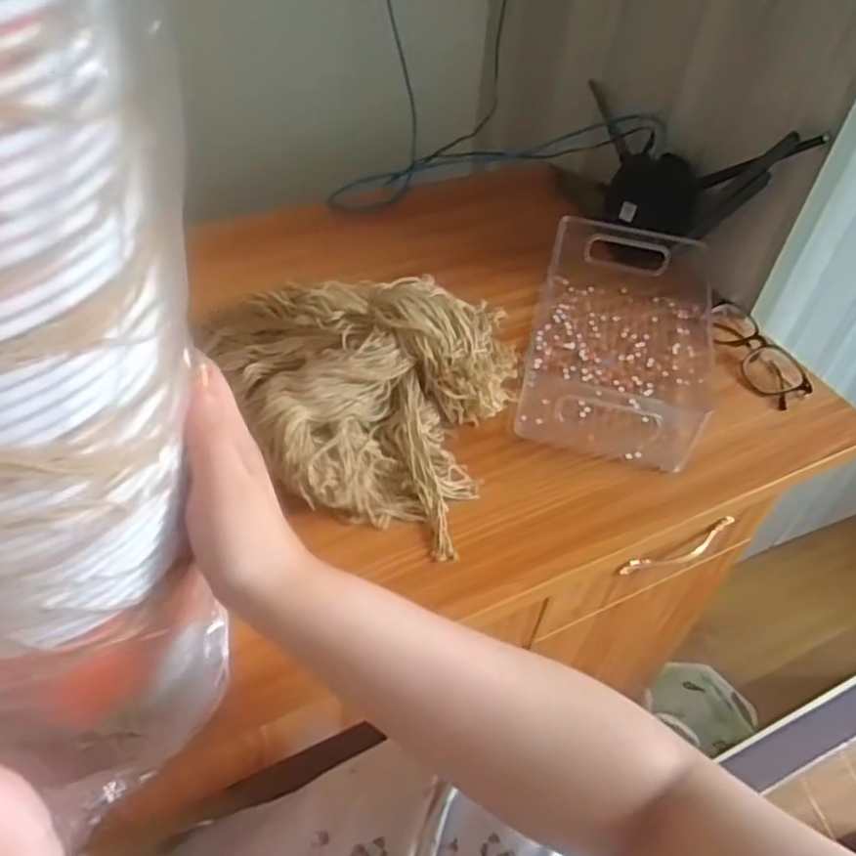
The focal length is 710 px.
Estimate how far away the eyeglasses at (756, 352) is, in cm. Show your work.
Endpoints: (713, 296), (813, 391)
True size ≈ 14.1 cm
Apparent size = sqrt((813 - 713)^2 + (391 - 296)^2) = 138 px
Depth = focal length * true size / apparent size = 710 * 14.1 / 138 = 72.5 cm
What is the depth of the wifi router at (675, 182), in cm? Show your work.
Endpoints: (588, 84), (829, 139)
True size ≈ 27.5 cm
Apparent size = sqrt((829 - 588)^2 + (139 - 84)^2) = 247 px
Depth = focal length * true size / apparent size = 710 * 27.5 / 247 = 79.0 cm
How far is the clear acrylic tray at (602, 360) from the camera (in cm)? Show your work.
Endpoints: (649, 232), (600, 456)
True size ≈ 22.1 cm
Apparent size = sqrt((649 - 600)^2 + (456 - 232)^2) = 229 px
Depth = focal length * true size / apparent size = 710 * 22.1 / 229 = 68.5 cm
